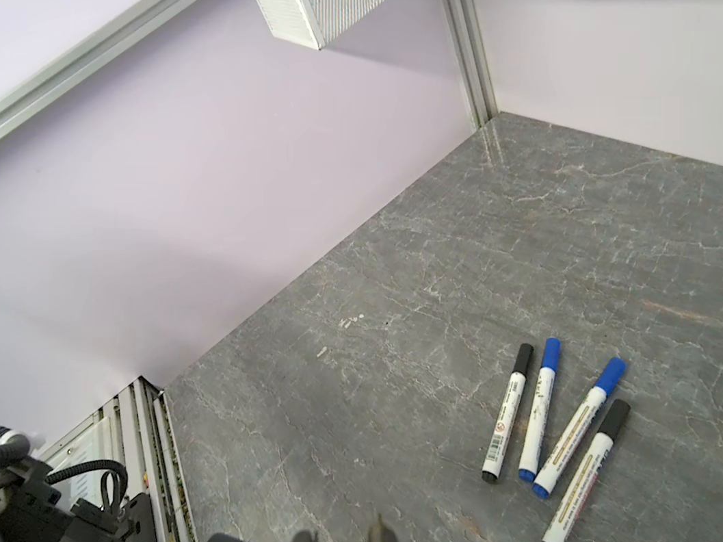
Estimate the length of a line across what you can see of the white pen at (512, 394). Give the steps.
Actual size ≈ 13.7 cm
Edges: (487, 482), (527, 344)
Size in the image = √((527 - 487)² + (482 - 344)²) = 144 px
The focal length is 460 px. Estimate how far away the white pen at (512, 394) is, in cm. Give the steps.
Distance from the camera = focal length · actual size / size in the image = 460 · 13.7 / 144 = 43.8 cm
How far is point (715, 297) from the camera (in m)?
0.426
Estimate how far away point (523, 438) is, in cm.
42.3
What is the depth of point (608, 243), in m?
0.515
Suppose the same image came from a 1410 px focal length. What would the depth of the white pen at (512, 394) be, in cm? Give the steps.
Distance from the camera = focal length · actual size / size in the image = 1410 · 13.7 / 144 = 134.1 cm
